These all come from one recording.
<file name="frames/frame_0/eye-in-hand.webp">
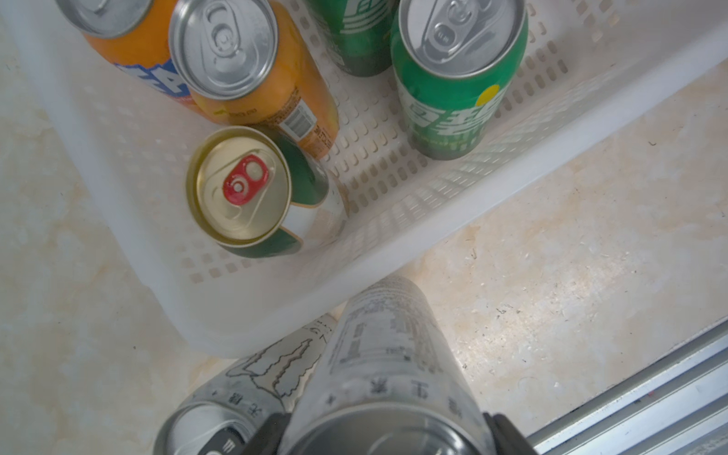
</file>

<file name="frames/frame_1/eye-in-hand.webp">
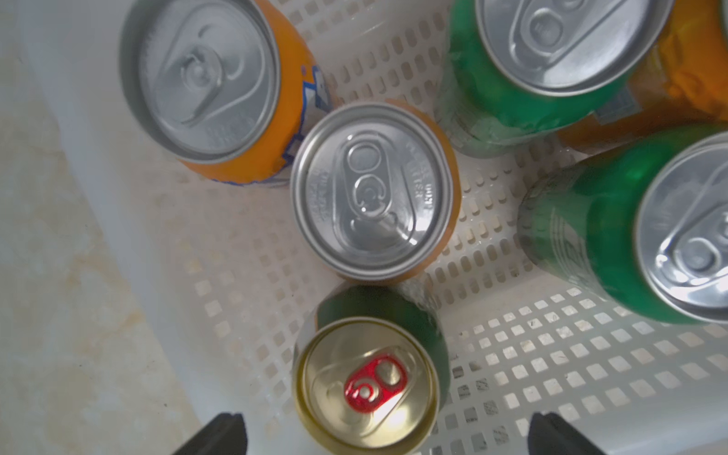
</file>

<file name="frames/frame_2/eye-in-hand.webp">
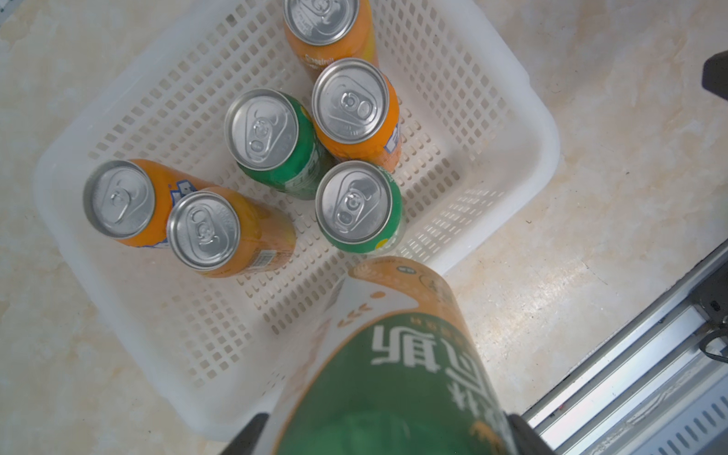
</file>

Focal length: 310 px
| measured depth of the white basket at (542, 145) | 21.2 centimeters |
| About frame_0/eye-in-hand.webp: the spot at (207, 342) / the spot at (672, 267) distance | 33.2 centimeters |
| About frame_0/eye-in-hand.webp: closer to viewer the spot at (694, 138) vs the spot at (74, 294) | the spot at (694, 138) |
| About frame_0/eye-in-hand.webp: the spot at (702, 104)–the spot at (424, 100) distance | 23.5 centimeters |
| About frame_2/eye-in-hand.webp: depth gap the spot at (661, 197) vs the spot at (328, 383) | 23.4 centimeters |
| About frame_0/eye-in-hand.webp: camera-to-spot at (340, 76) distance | 25.9 centimeters |
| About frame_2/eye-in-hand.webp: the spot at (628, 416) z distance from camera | 29.6 centimeters |
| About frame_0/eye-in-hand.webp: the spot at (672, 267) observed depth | 23.0 centimeters |
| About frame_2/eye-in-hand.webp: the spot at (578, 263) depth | 30.7 centimeters |
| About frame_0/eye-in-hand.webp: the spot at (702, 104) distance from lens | 22.5 centimeters |
